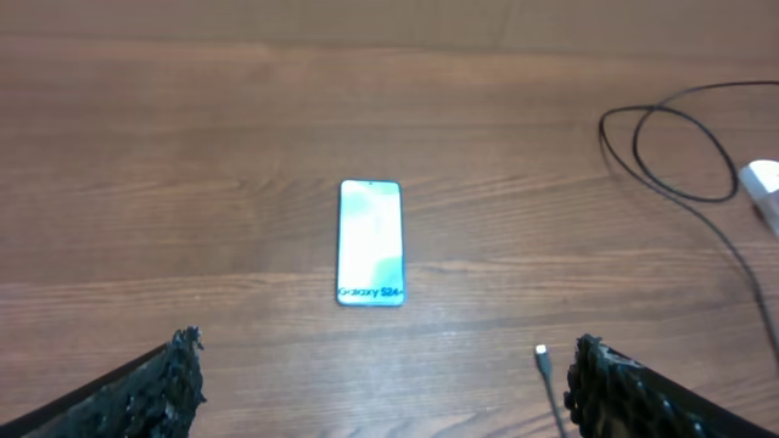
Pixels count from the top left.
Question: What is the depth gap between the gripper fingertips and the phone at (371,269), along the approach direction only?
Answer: 30.2 centimetres

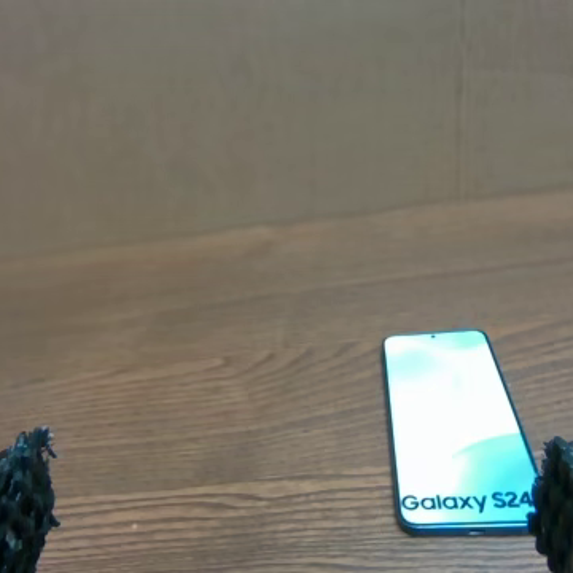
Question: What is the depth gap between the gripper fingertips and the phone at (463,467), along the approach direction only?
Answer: 13.7 centimetres

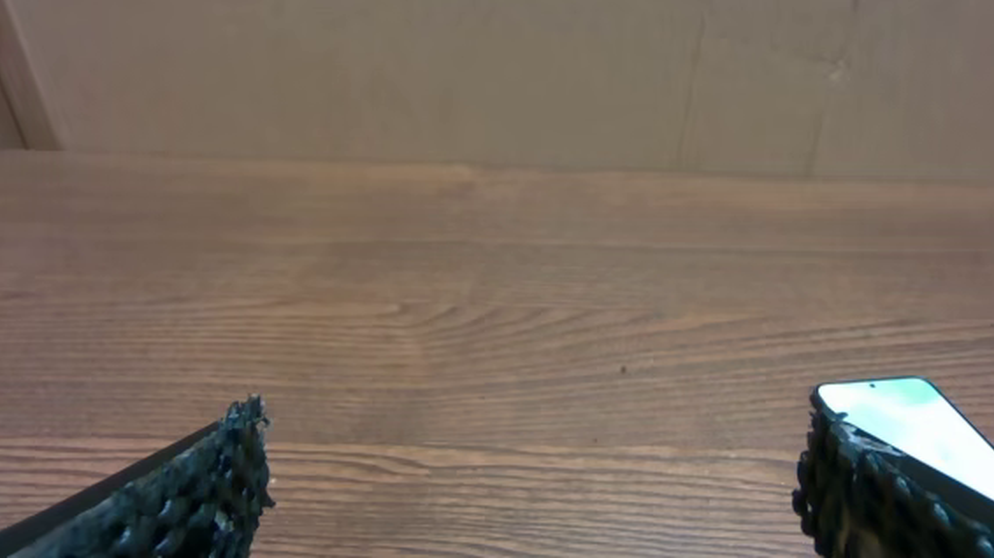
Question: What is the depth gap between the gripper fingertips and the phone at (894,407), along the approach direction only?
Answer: 17.8 centimetres

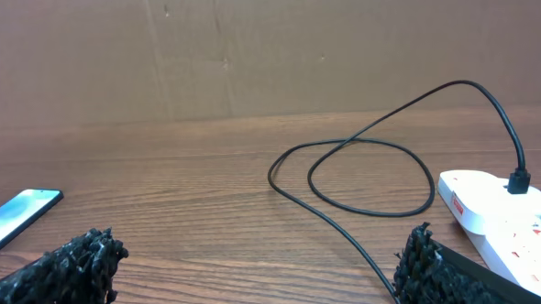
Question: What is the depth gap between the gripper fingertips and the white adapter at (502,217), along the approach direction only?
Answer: 14.0 centimetres

